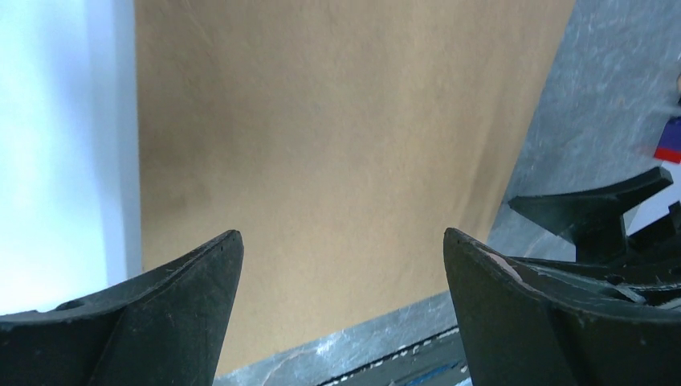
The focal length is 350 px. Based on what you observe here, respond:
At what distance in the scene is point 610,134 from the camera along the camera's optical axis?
41.3cm

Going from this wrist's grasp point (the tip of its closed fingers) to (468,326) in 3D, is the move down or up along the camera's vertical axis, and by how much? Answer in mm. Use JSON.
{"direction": "down", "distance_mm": 26}

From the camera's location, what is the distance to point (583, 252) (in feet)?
1.066

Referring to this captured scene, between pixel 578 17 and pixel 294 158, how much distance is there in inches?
10.72

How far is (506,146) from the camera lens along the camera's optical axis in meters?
0.307

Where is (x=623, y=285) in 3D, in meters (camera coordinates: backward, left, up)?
(-0.230, -0.186, -0.061)

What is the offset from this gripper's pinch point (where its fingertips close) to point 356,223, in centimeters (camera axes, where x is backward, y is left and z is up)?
(-8.8, -0.9, -0.2)

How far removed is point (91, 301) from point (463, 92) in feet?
0.805

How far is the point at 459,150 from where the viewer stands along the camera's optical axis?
275 mm

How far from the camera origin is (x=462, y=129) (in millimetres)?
267

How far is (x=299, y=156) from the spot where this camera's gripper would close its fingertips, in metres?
0.070

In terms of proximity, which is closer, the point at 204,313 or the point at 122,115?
the point at 204,313

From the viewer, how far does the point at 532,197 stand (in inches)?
13.27

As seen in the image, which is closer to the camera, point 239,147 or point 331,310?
point 239,147

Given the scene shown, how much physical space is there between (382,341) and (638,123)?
1.409 ft

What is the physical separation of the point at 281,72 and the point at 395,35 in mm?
74

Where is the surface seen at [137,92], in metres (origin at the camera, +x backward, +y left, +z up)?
(-0.148, 0.089, 0.044)

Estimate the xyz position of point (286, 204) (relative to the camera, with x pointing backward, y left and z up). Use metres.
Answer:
(-0.207, 0.036, -0.006)

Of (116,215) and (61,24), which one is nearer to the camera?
(61,24)

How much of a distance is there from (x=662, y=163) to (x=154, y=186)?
28.82 inches

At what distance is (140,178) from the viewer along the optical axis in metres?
0.162

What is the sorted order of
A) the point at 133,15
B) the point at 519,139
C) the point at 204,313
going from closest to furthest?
1. the point at 204,313
2. the point at 133,15
3. the point at 519,139

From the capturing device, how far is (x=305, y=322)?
0.798ft

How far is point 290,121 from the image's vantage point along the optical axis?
190 millimetres

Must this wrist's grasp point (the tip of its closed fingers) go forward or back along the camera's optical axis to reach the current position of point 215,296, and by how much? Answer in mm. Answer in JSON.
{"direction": "back", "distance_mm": 33}

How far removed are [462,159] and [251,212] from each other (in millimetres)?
175

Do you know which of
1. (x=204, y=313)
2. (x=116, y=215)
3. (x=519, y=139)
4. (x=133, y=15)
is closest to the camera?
(x=204, y=313)
